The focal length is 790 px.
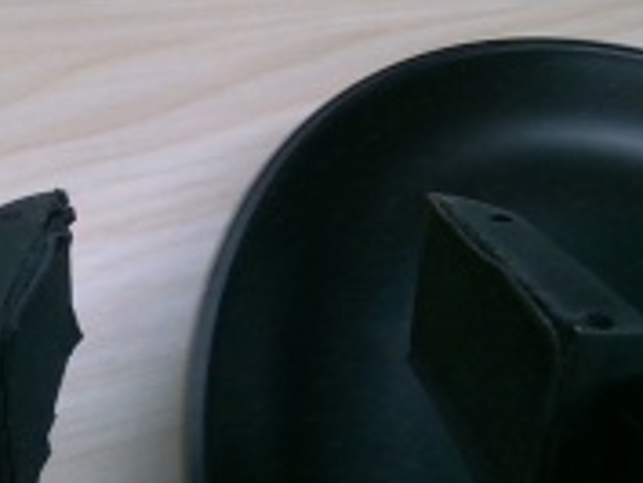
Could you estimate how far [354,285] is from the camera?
17.2cm

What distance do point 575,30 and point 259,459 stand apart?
201 mm

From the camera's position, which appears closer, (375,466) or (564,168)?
(375,466)

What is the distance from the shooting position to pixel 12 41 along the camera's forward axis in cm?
20.3

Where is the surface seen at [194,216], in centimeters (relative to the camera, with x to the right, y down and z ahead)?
(-3.2, -0.6, 19.1)

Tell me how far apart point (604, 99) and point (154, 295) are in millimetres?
121

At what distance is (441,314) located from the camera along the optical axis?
3.84 inches

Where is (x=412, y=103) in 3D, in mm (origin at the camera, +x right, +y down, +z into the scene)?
(20, -32, 186)

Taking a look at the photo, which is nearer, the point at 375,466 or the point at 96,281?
the point at 375,466

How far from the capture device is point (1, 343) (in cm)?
7.0

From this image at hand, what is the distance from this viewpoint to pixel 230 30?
230mm

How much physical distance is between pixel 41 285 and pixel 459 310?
1.85 inches

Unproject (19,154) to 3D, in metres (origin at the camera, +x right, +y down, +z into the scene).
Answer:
(-0.074, -0.021, 0.185)

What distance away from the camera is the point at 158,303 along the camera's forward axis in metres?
0.176

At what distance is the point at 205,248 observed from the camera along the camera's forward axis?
0.618ft

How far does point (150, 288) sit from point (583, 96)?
4.59 inches

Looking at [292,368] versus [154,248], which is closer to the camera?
[292,368]

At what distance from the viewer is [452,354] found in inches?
3.75

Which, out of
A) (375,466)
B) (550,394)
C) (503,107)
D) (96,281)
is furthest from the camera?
(503,107)

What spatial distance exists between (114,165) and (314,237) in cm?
6.0

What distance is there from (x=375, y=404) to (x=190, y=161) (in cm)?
7.8

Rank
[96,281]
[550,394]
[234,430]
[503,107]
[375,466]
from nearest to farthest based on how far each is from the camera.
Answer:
[550,394] < [234,430] < [375,466] < [96,281] < [503,107]

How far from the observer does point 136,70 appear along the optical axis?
211 mm
